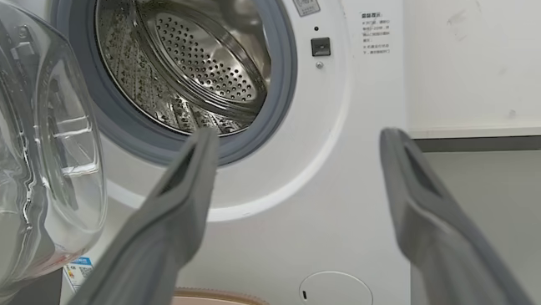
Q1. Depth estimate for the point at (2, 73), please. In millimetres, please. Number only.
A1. 357

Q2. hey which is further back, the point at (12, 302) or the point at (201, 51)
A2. point at (201, 51)

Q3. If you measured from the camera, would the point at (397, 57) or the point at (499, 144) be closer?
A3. point at (397, 57)

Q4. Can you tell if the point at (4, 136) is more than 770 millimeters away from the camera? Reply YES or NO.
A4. NO

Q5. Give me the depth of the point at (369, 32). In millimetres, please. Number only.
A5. 436

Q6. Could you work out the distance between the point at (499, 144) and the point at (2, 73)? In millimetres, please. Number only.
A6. 1117

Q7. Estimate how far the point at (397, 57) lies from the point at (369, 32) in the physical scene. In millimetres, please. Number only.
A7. 42

